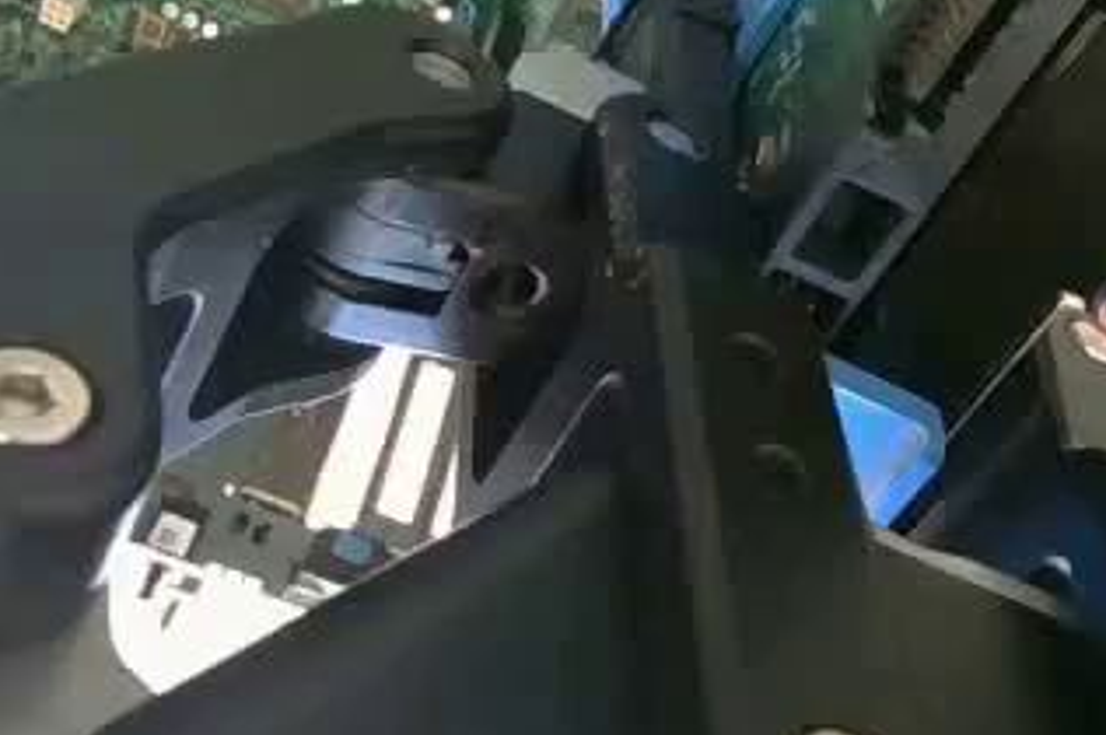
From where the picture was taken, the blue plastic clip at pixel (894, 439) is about 121 millimeters away.
